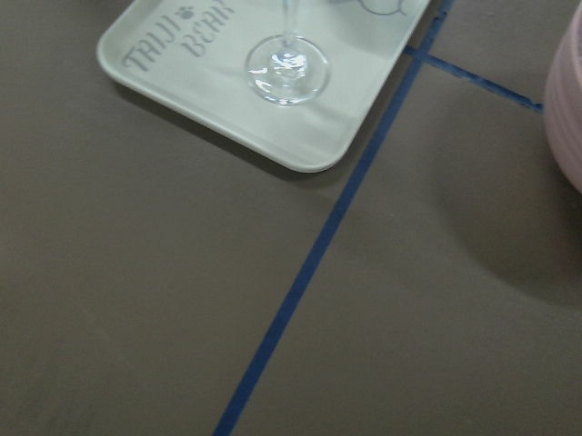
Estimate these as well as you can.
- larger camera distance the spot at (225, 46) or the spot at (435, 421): the spot at (225, 46)
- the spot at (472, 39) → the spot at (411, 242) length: 20.5 centimetres
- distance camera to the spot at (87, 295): 28.5 centimetres
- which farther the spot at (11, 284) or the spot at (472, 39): the spot at (472, 39)
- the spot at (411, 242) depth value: 30.7 centimetres
